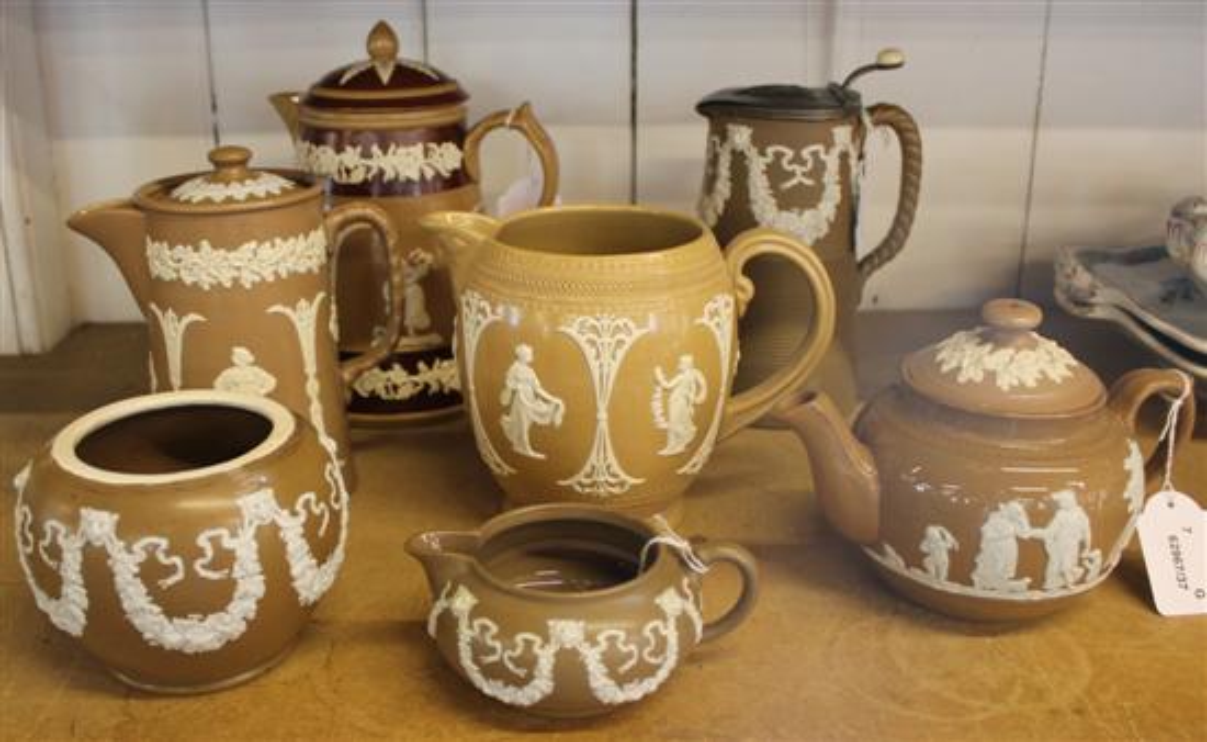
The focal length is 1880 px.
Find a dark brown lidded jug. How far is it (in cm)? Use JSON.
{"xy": [407, 181], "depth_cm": 99.4}
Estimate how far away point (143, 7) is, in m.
1.133
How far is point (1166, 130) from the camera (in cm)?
117.8
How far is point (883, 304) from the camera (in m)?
1.226
